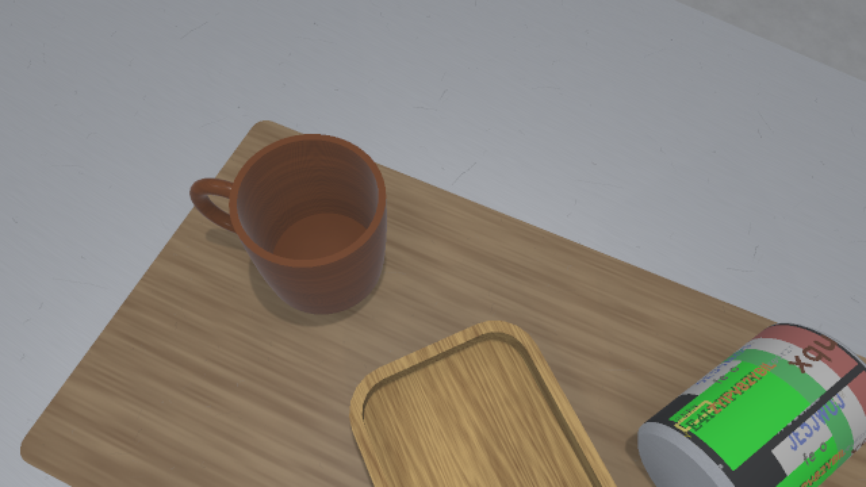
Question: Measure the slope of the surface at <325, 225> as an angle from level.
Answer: 0°

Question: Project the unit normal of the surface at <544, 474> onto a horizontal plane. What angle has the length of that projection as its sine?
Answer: 0°

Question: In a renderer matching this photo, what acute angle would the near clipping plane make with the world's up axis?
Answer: 63°

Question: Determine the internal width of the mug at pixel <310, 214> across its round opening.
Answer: 3.0 in

